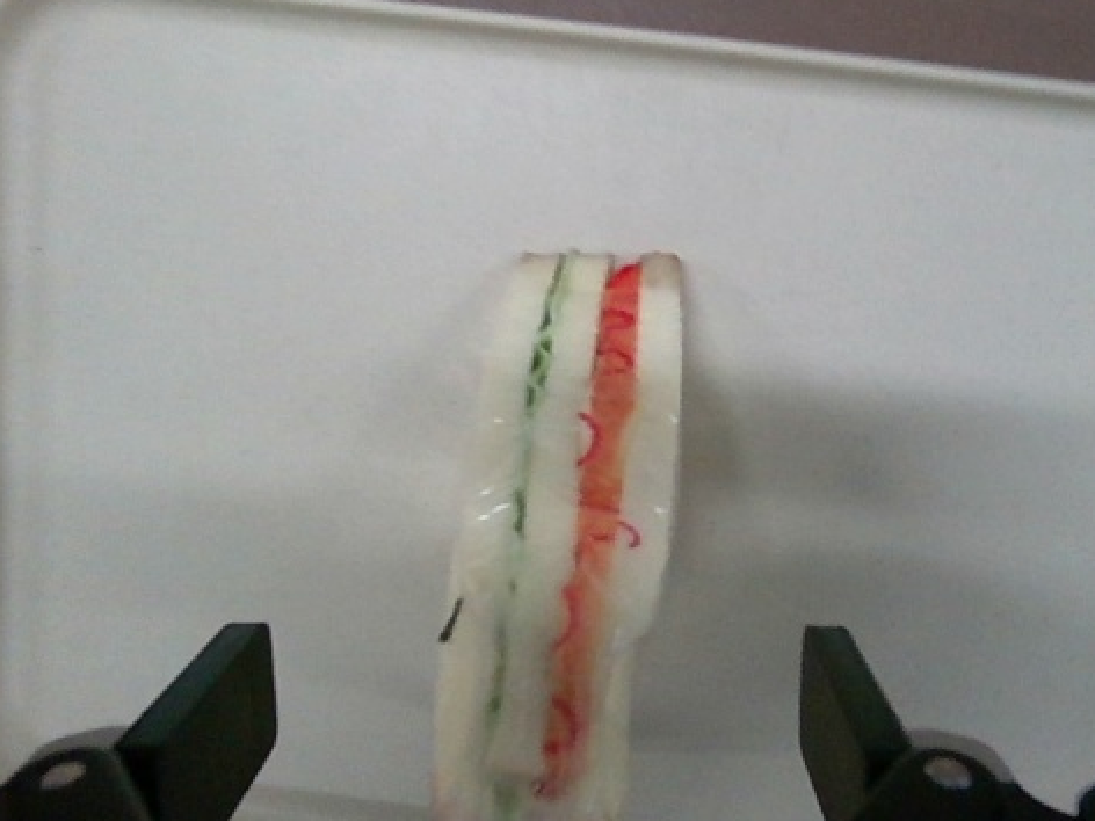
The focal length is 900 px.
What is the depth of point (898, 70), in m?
0.246
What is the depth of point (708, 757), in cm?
28.5
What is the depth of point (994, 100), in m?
0.251
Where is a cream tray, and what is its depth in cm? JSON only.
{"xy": [189, 270], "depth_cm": 26.9}
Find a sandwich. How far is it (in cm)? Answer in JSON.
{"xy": [567, 539], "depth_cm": 20.6}
